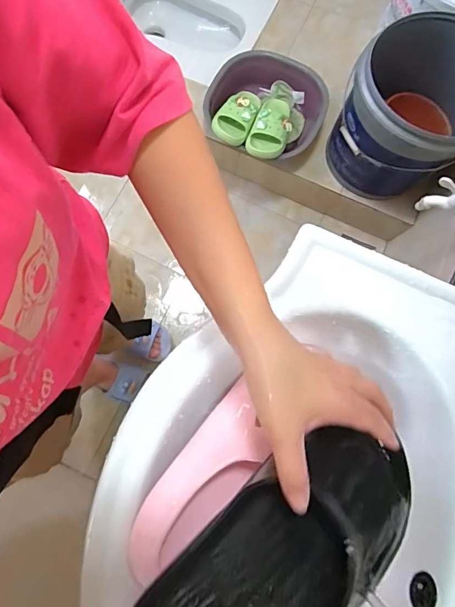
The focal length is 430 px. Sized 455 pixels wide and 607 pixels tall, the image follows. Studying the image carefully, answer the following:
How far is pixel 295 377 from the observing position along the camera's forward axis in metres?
0.308

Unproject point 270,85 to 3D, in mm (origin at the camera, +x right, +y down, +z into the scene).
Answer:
(126, -627, 1155)

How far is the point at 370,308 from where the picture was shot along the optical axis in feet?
1.451

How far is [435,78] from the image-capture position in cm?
104.4

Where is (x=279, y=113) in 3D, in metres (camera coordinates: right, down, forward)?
(0.131, -0.480, 1.028)

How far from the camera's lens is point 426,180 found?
1.009m

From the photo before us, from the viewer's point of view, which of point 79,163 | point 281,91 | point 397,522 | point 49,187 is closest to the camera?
point 49,187

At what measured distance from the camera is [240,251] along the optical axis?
29.9 cm

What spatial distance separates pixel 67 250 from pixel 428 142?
785 mm

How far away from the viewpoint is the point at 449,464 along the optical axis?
0.436m

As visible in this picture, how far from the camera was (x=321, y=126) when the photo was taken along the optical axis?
118.4cm

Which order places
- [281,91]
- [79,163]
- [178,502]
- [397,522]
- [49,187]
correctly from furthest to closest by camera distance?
[281,91], [178,502], [397,522], [79,163], [49,187]

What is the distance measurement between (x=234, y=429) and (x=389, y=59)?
3.319 ft

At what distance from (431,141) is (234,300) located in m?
0.731

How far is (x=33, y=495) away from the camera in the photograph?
0.911 m

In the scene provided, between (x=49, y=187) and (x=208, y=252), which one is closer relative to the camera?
(x=49, y=187)

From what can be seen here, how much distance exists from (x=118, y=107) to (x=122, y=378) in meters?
0.997

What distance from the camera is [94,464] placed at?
1.206 m

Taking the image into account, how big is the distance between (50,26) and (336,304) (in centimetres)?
34.6

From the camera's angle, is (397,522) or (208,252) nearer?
(208,252)

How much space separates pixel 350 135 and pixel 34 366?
894 mm

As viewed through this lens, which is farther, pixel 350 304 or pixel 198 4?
pixel 198 4

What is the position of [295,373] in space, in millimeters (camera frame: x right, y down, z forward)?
(43, 42, 308)
